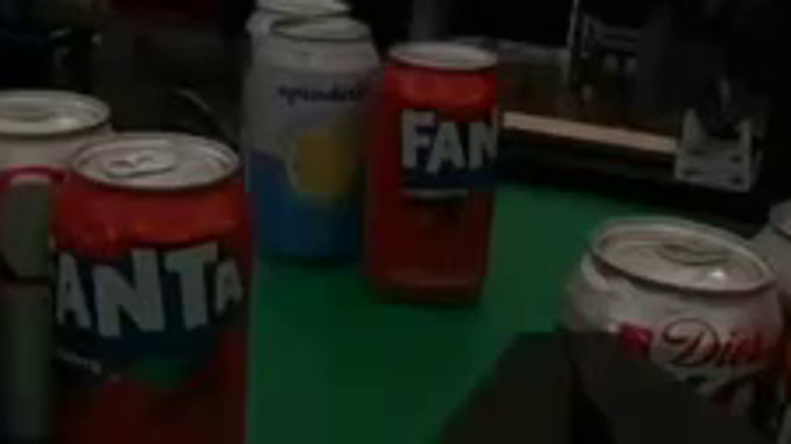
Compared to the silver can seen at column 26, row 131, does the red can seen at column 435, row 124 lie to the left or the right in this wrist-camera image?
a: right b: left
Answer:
a
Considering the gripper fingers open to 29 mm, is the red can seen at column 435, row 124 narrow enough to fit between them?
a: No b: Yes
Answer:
a
